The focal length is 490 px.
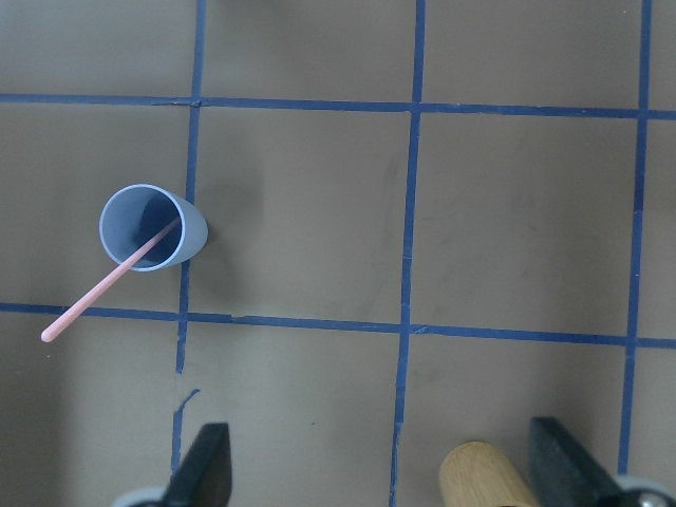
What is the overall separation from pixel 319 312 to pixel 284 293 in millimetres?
43

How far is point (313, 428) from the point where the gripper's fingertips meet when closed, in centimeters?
40.1

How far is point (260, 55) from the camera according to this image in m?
0.534

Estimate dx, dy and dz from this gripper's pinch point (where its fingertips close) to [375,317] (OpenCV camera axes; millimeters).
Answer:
(26, 11, 370)

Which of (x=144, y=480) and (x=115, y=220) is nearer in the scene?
(x=115, y=220)

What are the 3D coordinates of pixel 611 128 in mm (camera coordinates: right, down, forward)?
(282, -130, 510)

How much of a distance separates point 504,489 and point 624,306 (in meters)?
0.233

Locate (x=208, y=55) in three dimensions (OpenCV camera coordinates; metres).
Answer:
(-0.144, -0.217, 0.538)

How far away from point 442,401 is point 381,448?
8.3 cm

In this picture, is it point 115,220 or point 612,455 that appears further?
point 612,455

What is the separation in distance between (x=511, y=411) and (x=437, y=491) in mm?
118

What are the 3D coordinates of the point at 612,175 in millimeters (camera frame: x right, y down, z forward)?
(283, -81, 510)

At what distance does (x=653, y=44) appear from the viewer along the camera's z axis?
1.659 ft

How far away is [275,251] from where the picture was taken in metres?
0.536

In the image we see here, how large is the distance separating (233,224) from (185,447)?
0.254 m

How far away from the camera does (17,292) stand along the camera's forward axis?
1.828 feet

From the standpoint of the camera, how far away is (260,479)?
54.0 centimetres

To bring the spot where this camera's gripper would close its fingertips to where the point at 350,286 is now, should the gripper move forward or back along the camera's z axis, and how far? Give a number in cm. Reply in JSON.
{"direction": "forward", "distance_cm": 37.1}

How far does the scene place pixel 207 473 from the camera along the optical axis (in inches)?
4.78

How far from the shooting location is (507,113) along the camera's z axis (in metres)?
0.517

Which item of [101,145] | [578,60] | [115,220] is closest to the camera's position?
[115,220]

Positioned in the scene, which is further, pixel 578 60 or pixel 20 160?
pixel 20 160

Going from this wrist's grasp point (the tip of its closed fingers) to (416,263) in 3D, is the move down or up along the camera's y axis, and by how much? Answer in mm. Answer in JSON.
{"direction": "up", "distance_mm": 47}

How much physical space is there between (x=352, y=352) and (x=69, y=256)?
0.335 m

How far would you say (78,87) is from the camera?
548mm

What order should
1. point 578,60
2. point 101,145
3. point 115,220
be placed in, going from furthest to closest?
1. point 101,145
2. point 578,60
3. point 115,220

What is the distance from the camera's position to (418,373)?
0.527 m
